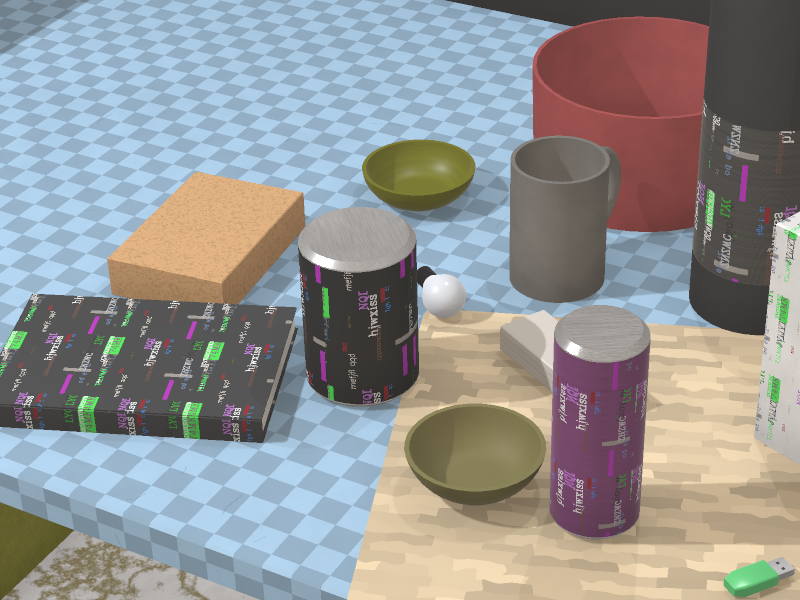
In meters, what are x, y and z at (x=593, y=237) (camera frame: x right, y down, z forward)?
(0.132, -0.043, 1.263)

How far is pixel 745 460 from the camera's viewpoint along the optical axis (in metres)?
1.132

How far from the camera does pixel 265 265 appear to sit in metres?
1.319

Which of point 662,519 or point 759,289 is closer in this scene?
point 662,519

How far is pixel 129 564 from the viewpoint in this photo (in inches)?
88.81

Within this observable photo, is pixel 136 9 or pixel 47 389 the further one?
pixel 136 9

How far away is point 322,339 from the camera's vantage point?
1.163 m

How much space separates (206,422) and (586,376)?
0.269 m

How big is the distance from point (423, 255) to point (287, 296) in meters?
0.108

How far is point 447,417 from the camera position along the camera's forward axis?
113.7 cm

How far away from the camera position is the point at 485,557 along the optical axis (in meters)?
1.064

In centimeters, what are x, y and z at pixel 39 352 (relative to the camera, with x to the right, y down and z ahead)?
(-23.7, 3.5, 121.6)

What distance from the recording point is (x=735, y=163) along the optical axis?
1.181 metres

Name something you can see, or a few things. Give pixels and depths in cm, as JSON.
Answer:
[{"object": "bowl", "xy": [418, 174], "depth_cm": 142.5}, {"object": "can", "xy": [598, 420], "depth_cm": 102.2}]

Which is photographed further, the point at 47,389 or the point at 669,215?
the point at 669,215

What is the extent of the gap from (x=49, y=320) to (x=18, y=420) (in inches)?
3.80

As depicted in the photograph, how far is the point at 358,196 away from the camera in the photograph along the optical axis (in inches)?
55.55

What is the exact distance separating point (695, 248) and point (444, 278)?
0.561ft
